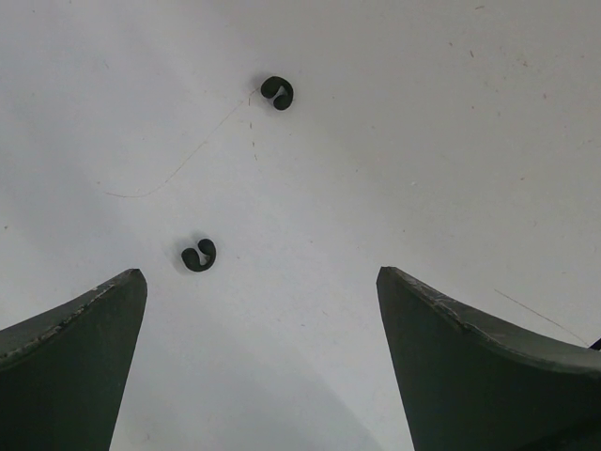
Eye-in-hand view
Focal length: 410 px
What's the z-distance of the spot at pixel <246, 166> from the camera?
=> 32.0 cm
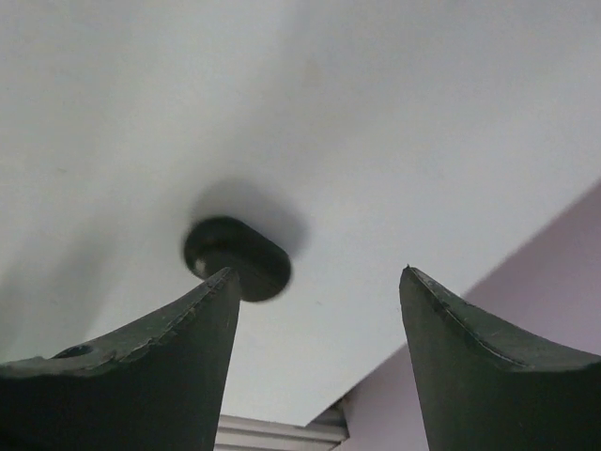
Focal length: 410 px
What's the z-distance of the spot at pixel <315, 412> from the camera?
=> 37.7 cm
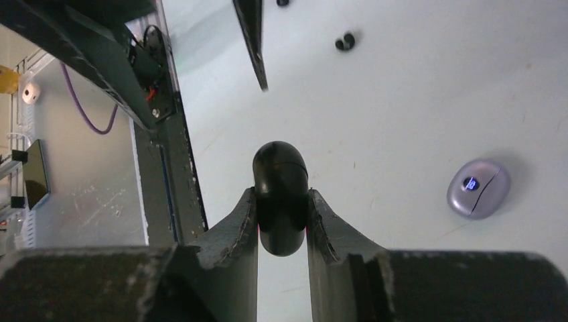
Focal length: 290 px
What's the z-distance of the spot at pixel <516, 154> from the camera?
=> 29.7 cm
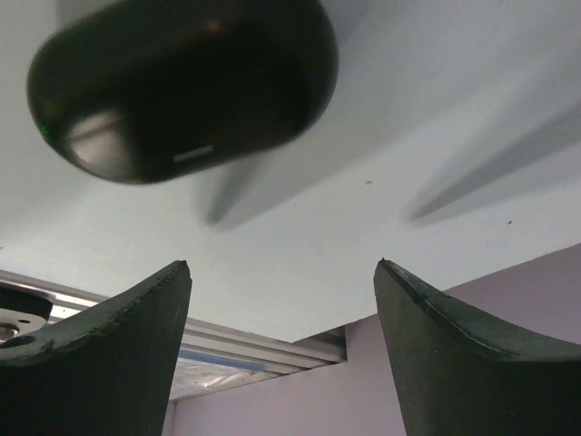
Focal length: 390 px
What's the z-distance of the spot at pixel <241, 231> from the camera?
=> 15.3 cm
